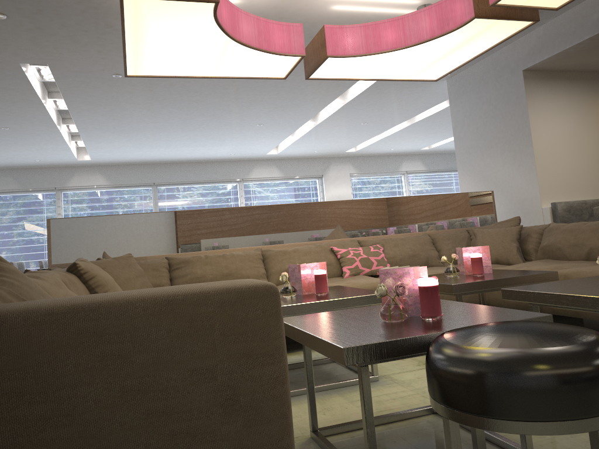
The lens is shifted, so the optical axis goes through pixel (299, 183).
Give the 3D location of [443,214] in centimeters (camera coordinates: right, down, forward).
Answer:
(128, 28, 461)

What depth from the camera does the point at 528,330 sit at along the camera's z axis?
44.7 inches

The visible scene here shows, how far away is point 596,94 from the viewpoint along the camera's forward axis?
17.5ft

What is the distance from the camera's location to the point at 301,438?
182cm

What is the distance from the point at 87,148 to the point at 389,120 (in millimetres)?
4892

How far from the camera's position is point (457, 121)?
615 centimetres

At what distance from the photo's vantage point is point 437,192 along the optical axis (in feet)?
40.3

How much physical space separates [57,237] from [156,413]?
3.27 meters

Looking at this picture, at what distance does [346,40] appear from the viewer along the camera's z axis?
138 inches

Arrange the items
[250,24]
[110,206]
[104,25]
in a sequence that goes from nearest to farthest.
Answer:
[250,24]
[104,25]
[110,206]

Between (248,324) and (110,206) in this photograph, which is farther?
(110,206)

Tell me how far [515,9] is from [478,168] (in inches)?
115

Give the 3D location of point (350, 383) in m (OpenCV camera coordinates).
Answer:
(0.24, 0.93, 2.41)

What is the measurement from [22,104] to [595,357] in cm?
617

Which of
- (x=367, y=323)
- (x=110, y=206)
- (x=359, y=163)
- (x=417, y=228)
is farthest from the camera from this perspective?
(x=359, y=163)

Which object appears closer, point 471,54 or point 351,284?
point 351,284

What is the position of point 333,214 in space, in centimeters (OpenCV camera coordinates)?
(28, 26, 430)

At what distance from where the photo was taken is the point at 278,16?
416 centimetres

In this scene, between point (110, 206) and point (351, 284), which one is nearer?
point (351, 284)

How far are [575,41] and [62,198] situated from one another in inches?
348

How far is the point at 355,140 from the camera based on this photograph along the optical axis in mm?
9650

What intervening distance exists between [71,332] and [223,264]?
294 cm

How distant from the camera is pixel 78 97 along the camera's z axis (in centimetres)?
576
